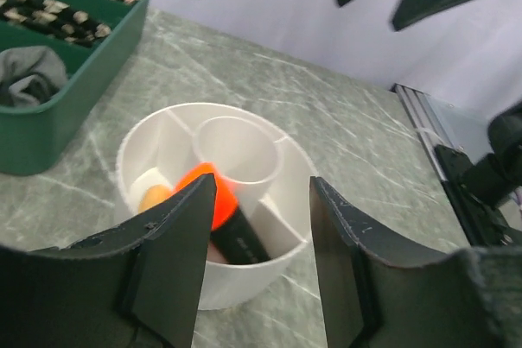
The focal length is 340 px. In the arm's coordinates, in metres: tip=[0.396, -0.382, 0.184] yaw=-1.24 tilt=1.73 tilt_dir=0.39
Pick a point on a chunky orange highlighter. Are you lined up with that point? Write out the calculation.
Chunky orange highlighter: at (235, 239)
Spot straight below the gripper: (223, 265)
Offset right in the picture ≈ 0.005 m
Offset up in the picture ≈ 0.016 m
Picture right, in the arm's axes = (cos(yaw), sin(yaw)) = (cos(-1.24), sin(-1.24)) = (0.325, -0.946)
Picture up, in the arm's axes = (-sin(yaw), cos(yaw)) = (0.946, 0.325)
Move = offset right * picture right + offset up * picture up = 0.005 * (0.325, -0.946) + 0.016 * (0.946, 0.325) = (0.017, 0.000) m
New position = tip + move = (0.396, -0.382) + (0.017, 0.000) = (0.413, -0.382) m
Distance to move = sqrt(0.017^2 + 0.000^2) = 0.017 m
Lined up (within 0.02 m)? 0.017 < 0.02, so yes
